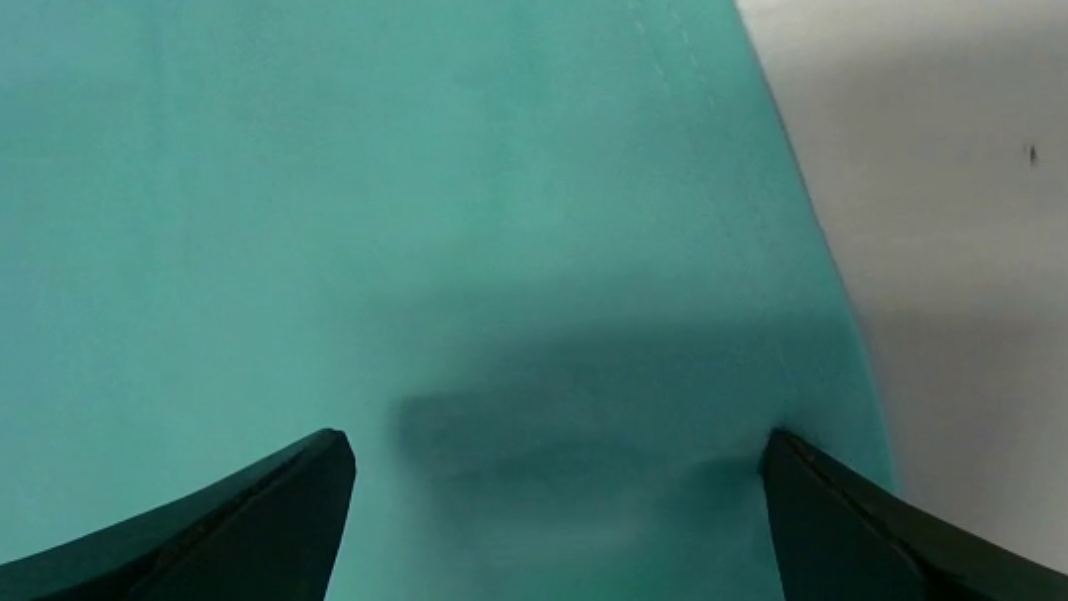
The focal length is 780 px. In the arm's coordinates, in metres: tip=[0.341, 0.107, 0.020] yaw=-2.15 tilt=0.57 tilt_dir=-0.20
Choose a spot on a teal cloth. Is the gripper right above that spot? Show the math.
Teal cloth: pixel (411, 165)
Going straight down, the gripper lands at: (570, 432)
Offset right in the picture ≈ -0.029 m
Offset up in the picture ≈ 0.052 m
Picture right, in the arm's axes = (cos(yaw), sin(yaw)) = (cos(-2.15), sin(-2.15)) = (-0.547, -0.837)
Picture up, in the arm's axes = (-sin(yaw), cos(yaw)) = (0.837, -0.547)
Move = offset right · picture right + offset up · picture up = -0.029 · (-0.547, -0.837) + 0.052 · (0.837, -0.547) = (0.059, -0.004) m
Target = tip + move = (0.341, 0.107) + (0.059, -0.004) = (0.400, 0.103) m
Length of the move = √(0.059² + (-0.004)²) = 0.059 m
Lined up (within 0.02 m)? 0.059 ≥ 0.02, so no
